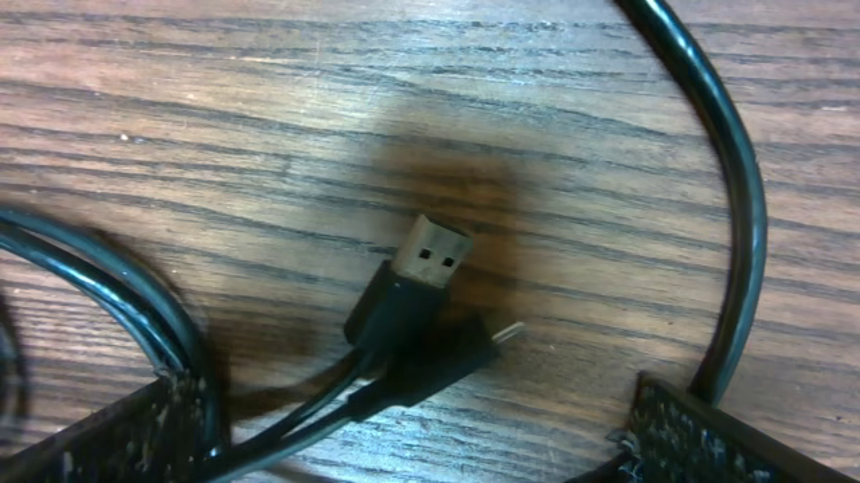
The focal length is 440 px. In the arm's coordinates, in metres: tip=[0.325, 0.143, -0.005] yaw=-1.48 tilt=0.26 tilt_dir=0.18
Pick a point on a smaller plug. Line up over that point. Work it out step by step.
Smaller plug: at (500, 334)
Spot straight below the gripper: (425, 399)
Error right in the picture ≈ 0.016 m
Error up in the picture ≈ 0.014 m
Picture right, in the arm's axes = (cos(yaw), sin(yaw)) = (cos(-1.48), sin(-1.48)) = (0.091, -0.996)
Picture up, in the arm's axes = (-sin(yaw), cos(yaw)) = (0.996, 0.091)
Move = error right × picture right + error up × picture up = 0.016 × (0.091, -0.996) + 0.014 × (0.996, 0.091) = (0.015, -0.015) m
Goal = tip + move = (0.325, 0.143) + (0.015, -0.015) = (0.340, 0.128) m
Length of the move = √(0.015² + (-0.015)²) = 0.021 m
Lined up already (within 0.02 m)? 0.021 ≥ 0.02, so no
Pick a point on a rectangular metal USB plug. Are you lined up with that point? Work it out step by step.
Rectangular metal USB plug: at (429, 255)
Spot straight below the gripper: (425, 399)
Error right in the picture ≈ 0.001 m
Error up in the picture ≈ 0.032 m
Picture right, in the arm's axes = (cos(yaw), sin(yaw)) = (cos(-1.48), sin(-1.48)) = (0.091, -0.996)
Picture up, in the arm's axes = (-sin(yaw), cos(yaw)) = (0.996, 0.091)
Move = error right × picture right + error up × picture up = 0.001 × (0.091, -0.996) + 0.032 × (0.996, 0.091) = (0.032, 0.002) m
Goal = tip + move = (0.325, 0.143) + (0.032, 0.002) = (0.357, 0.145) m
Length of the move = √(0.032² + 0.002²) = 0.032 m
Lined up (within 0.02 m)? 0.032 ≥ 0.02, so no
